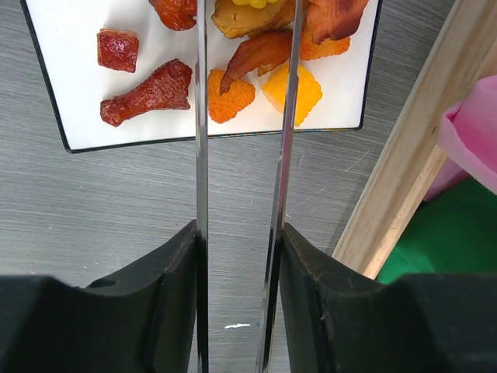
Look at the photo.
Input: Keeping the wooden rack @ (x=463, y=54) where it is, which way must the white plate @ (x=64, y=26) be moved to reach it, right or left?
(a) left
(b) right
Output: b
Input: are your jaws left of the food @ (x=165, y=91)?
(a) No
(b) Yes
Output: a
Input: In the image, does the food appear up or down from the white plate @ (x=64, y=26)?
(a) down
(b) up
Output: a
